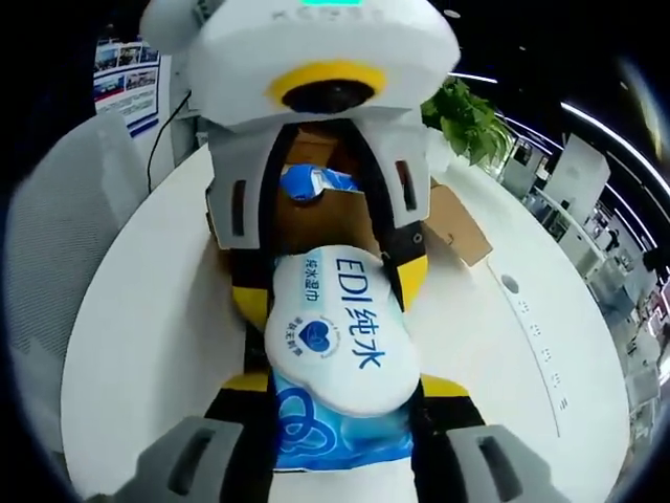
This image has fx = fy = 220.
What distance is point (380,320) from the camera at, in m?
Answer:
0.106m.
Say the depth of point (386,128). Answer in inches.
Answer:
3.2in.
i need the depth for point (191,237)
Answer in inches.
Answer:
8.4in.
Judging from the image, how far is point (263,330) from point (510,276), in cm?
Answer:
36.5cm.
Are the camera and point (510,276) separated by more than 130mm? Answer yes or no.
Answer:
Yes.
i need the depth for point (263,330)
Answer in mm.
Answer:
128mm.
